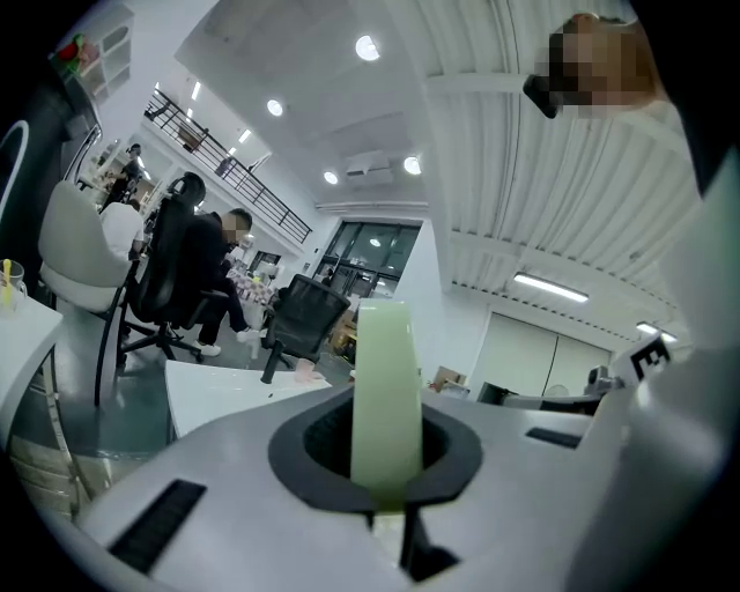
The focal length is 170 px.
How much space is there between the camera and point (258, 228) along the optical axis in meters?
5.016

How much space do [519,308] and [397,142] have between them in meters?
5.013

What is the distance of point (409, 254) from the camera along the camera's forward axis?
514.8cm

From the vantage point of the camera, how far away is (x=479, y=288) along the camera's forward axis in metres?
3.585

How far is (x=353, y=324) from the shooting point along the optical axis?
4539 millimetres

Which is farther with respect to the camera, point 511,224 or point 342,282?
point 342,282

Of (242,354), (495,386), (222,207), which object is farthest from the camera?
(222,207)

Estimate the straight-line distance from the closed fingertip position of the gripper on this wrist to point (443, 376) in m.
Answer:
4.003

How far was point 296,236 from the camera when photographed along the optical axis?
6.200 m

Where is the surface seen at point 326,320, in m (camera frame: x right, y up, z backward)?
(-0.334, -0.194, -1.355)

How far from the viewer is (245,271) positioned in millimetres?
2102

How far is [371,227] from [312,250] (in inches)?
91.39

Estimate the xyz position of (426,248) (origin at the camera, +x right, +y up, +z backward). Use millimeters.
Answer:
(1572, 1333, -4572)

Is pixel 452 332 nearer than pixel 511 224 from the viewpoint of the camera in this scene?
No

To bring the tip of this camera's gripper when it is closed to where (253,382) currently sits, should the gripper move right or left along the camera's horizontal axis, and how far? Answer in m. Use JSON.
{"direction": "left", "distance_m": 0.424}

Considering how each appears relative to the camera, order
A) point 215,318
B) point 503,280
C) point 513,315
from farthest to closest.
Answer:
point 513,315 > point 503,280 > point 215,318

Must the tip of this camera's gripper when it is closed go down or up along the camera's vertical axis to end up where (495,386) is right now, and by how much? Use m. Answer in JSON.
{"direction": "down", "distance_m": 1.547}

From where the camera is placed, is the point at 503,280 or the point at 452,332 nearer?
the point at 503,280

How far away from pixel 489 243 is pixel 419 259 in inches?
97.91

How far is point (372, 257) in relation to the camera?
18.412 feet

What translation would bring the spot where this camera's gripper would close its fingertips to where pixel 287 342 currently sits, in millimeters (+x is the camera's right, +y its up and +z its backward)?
(-619, -296, -1111)

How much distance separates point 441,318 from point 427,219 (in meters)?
3.003

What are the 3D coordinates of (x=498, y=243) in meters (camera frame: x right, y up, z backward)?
(1.786, 0.731, -2.022)

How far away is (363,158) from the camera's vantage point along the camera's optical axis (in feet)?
14.172

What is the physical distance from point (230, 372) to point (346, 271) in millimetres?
5420

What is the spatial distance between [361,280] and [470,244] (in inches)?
145.71

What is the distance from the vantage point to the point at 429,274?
430.3cm
